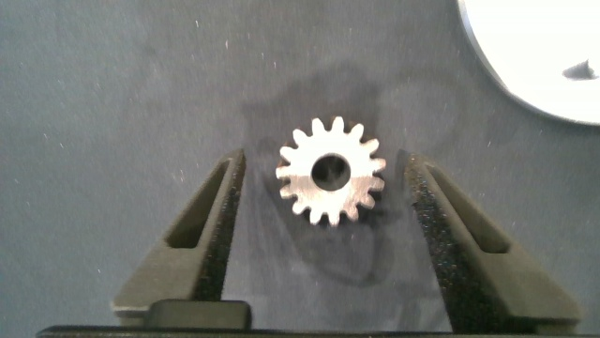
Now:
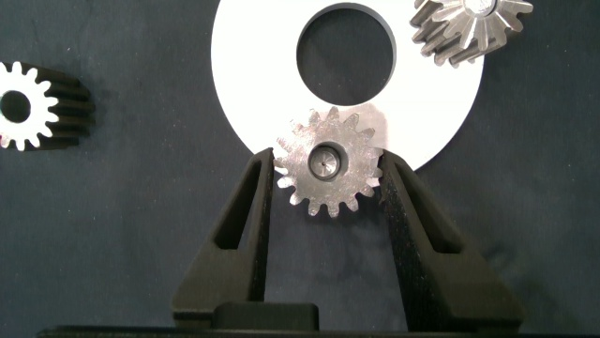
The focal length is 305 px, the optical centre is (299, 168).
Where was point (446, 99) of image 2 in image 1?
out of view
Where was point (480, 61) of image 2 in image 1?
out of view
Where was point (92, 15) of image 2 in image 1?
out of view
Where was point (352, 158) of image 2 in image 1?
moved
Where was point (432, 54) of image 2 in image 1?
out of view
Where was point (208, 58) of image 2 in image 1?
out of view
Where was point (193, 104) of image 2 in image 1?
out of view
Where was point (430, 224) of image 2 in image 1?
on the gripper
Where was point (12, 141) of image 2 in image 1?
out of view
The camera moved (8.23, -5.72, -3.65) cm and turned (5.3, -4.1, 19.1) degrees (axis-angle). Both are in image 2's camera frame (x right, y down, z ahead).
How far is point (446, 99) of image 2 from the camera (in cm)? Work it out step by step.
Match in image 1: out of view, so can't triangulate
Depth by eye ≈ 15.5 cm
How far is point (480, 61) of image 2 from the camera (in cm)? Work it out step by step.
Match in image 1: out of view, so can't triangulate
Depth by eye ≈ 15.2 cm
